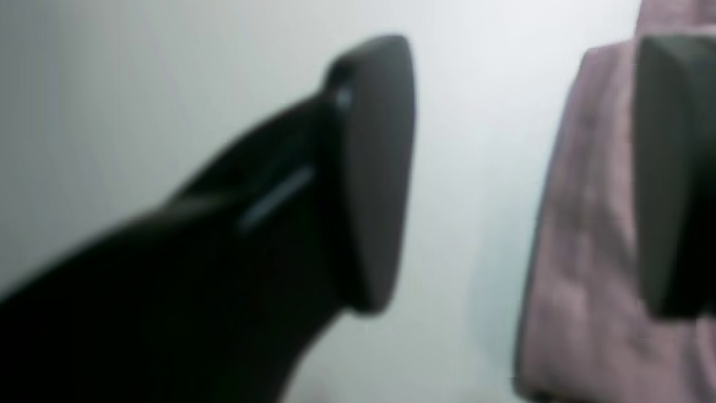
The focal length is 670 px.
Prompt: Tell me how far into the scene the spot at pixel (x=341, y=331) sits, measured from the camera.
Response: 20.8 cm.

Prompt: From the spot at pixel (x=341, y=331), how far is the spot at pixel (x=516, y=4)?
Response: 12.1 cm.

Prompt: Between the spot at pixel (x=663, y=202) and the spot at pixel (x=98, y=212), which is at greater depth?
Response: The spot at pixel (x=98, y=212).

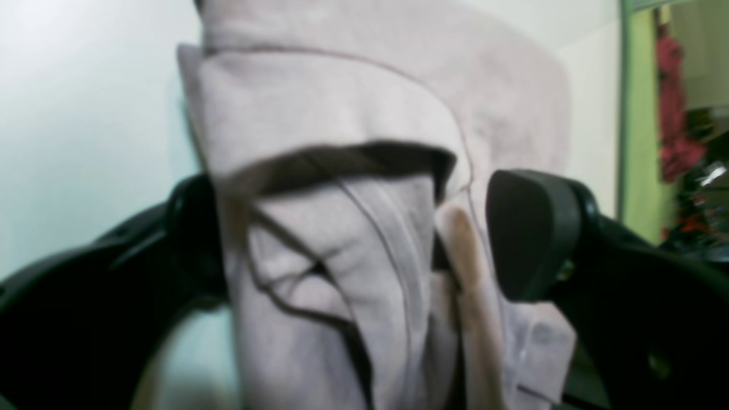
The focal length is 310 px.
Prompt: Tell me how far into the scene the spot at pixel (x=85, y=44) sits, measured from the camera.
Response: 7.6 cm.

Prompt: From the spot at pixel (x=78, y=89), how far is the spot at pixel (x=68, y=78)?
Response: 0.3 cm.

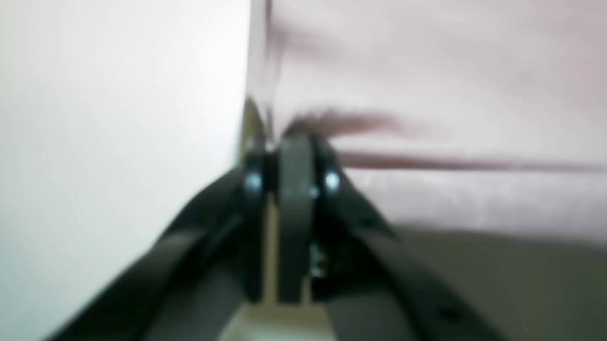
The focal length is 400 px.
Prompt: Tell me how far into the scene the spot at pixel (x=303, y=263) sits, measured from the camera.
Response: 10.2 cm.

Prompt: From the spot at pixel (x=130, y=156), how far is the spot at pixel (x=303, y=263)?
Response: 16.4 cm.

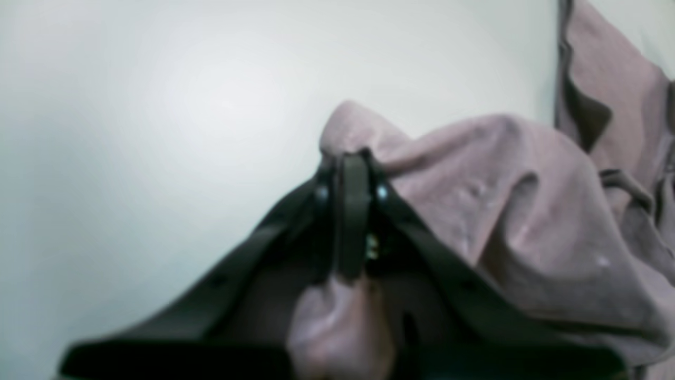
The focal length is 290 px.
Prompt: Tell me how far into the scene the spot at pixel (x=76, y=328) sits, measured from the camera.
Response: 8.4 cm.

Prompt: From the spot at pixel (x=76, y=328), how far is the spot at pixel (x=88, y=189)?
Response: 4.2 cm.

